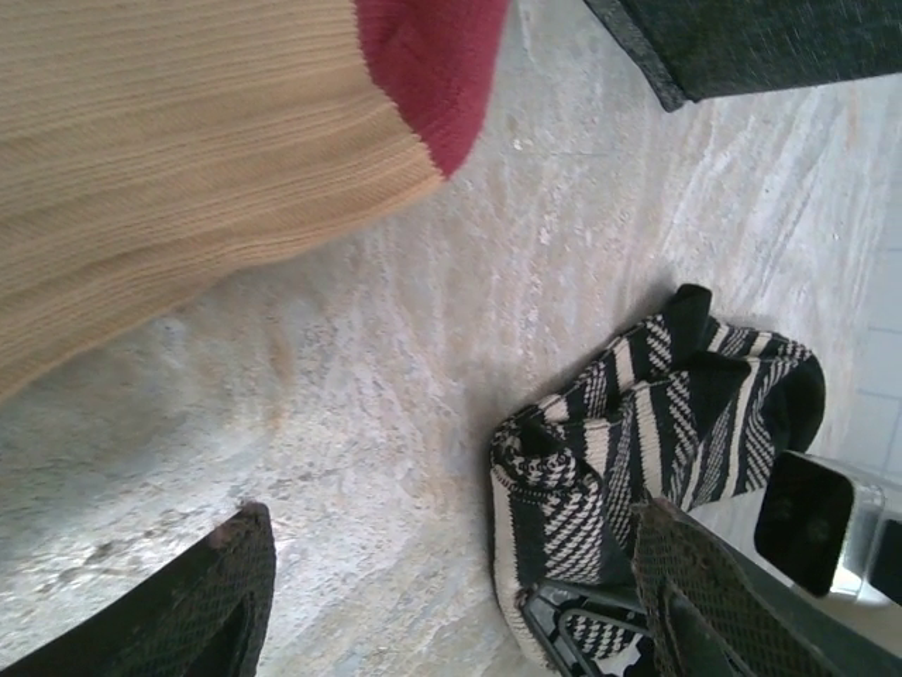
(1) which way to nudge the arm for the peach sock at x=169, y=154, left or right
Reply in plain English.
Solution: To center on the peach sock at x=169, y=154, the arm must translate left.
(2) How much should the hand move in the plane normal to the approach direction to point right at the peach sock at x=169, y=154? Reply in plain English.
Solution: To center the peach sock at x=169, y=154 on the tool axis, the gripper moves 4.8 centimetres left and 5.9 centimetres up.
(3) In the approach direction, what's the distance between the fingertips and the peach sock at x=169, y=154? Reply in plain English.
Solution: Projected onto the approach axis, the distance from the fingertips to the peach sock at x=169, y=154 comes to 2.5 centimetres.
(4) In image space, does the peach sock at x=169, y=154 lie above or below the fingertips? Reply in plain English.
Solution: The peach sock at x=169, y=154 appears above the fingertips in the picture.
